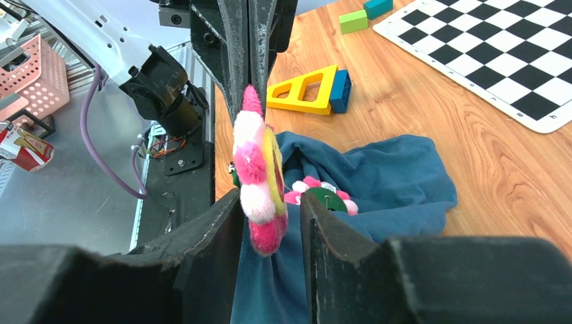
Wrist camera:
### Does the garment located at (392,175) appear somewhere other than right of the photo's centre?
no

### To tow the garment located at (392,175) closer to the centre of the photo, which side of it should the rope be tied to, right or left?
left

